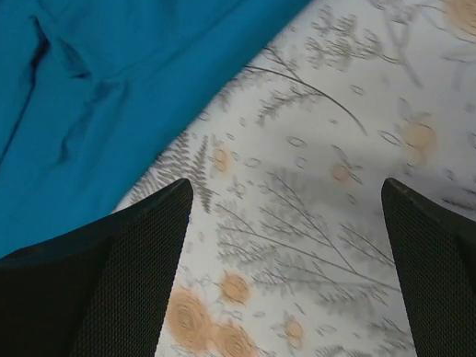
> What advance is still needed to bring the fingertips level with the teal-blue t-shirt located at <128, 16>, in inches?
5.6 in.
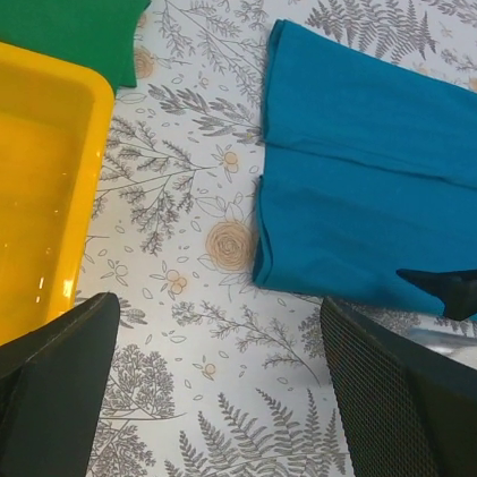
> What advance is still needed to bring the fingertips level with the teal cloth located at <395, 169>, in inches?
9.3 in.
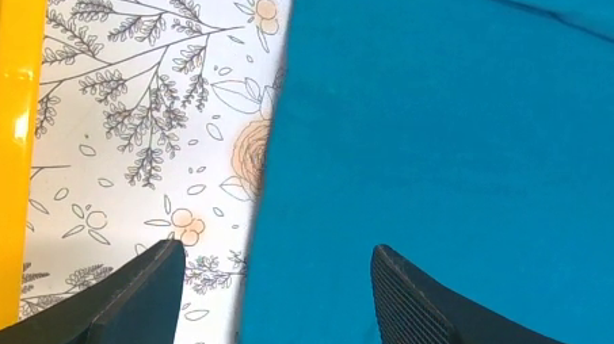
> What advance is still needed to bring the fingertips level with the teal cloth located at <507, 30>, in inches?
7.9 in.
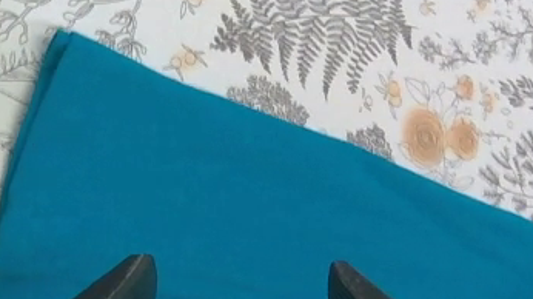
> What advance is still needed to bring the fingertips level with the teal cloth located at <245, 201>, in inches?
5.2 in.
